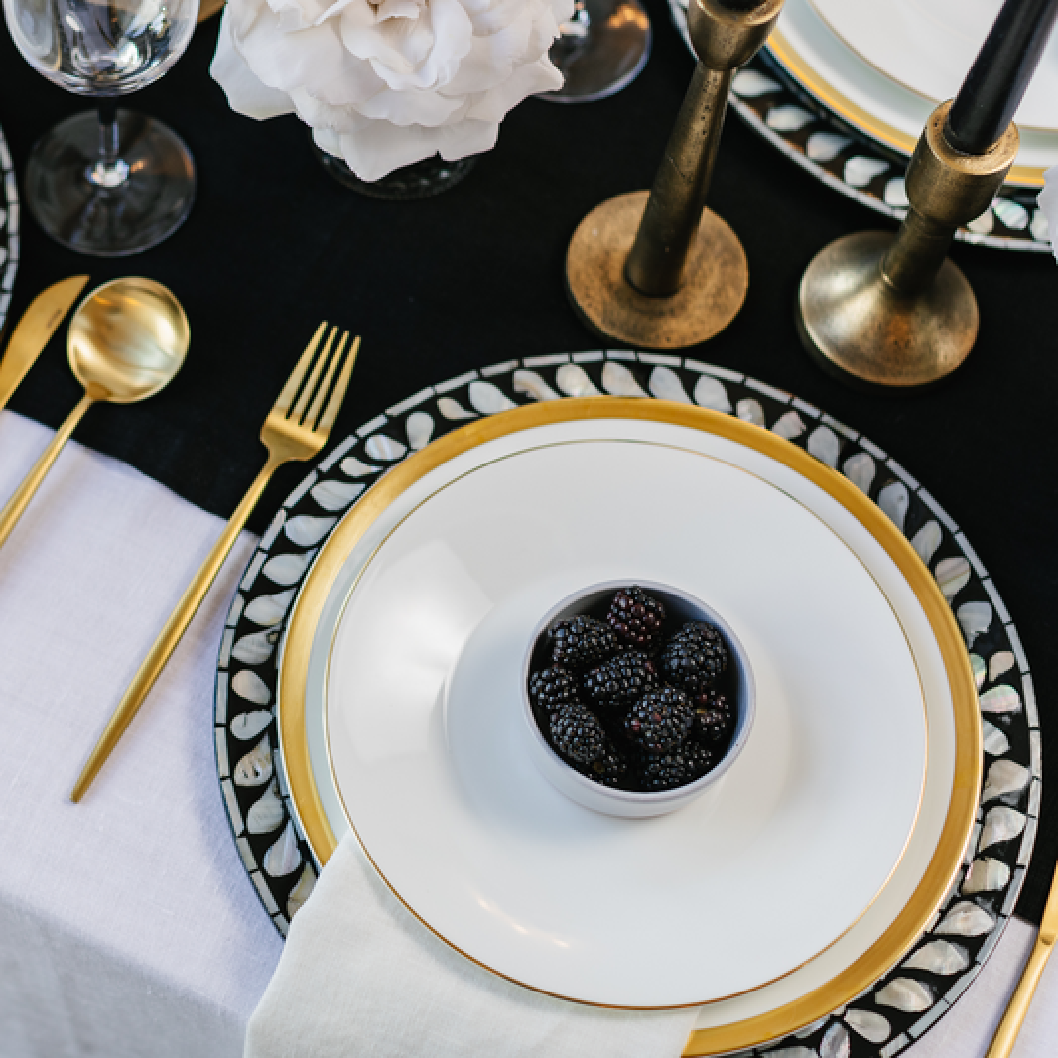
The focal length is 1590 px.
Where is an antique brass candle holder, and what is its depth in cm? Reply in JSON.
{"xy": [906, 274], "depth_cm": 67.8}
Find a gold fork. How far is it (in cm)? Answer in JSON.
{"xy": [280, 445], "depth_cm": 67.0}
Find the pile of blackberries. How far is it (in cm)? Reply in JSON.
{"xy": [634, 693], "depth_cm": 57.2}
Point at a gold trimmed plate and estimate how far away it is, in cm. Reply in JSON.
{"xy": [882, 560], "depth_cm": 62.3}
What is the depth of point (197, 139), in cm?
73.8
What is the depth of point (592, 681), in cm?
57.4
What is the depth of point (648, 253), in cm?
68.4
